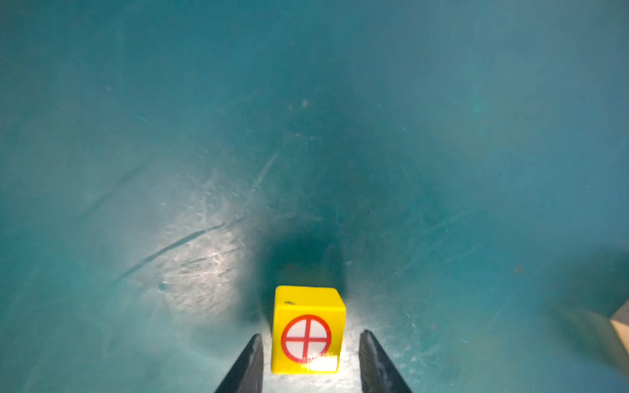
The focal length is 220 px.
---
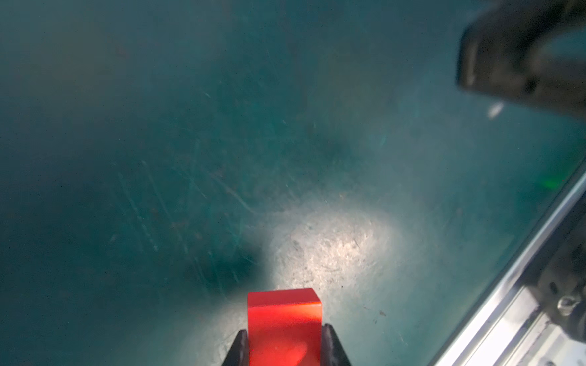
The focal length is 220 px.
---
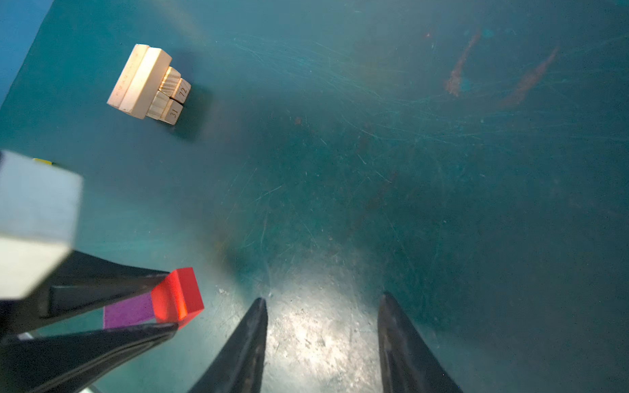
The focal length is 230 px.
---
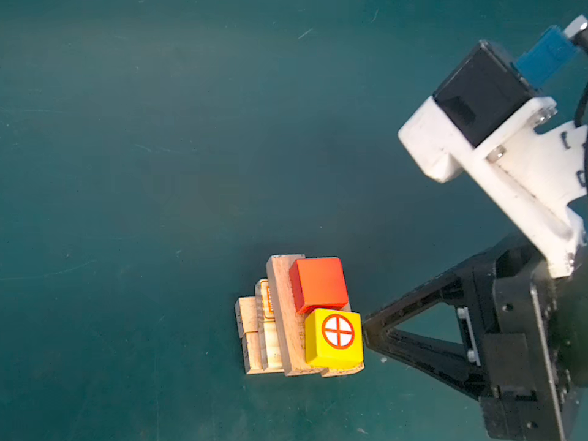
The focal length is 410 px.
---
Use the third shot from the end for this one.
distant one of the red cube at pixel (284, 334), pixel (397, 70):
pixel (397, 70)
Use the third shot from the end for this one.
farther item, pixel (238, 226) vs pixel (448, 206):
pixel (448, 206)
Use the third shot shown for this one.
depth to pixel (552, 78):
6.2 inches
